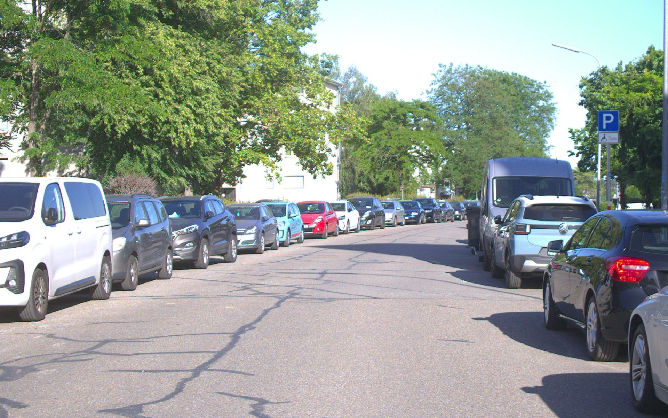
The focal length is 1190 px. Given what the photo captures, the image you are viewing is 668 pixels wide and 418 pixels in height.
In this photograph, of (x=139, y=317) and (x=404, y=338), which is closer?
(x=404, y=338)

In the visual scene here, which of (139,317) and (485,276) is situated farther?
(485,276)

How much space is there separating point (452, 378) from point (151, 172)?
147ft

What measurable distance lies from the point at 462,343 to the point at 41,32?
1064 inches

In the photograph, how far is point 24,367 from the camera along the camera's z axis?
10823 mm

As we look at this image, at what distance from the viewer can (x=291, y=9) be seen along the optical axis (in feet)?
220

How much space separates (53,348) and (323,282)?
9.23 metres

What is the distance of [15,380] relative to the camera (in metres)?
10.0

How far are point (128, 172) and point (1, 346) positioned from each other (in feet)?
136

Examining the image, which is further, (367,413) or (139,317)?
(139,317)

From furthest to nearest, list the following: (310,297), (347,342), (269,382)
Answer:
(310,297)
(347,342)
(269,382)

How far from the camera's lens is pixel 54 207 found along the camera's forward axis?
15.7m

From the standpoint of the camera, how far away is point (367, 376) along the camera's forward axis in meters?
10.0

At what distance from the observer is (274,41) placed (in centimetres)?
6497

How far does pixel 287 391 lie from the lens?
926cm

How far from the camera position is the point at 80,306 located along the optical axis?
17.1 metres

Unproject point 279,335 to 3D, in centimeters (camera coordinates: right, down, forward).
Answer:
(-57, 142, 1303)

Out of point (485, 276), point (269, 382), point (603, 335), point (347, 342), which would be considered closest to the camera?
point (269, 382)

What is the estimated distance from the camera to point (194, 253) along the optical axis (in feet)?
84.9

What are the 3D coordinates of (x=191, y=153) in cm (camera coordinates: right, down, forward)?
(-710, -256, 6027)

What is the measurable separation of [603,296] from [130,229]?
10.7 meters

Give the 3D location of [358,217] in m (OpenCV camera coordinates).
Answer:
(1.17, 0.54, 51.50)

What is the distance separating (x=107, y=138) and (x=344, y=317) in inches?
1660
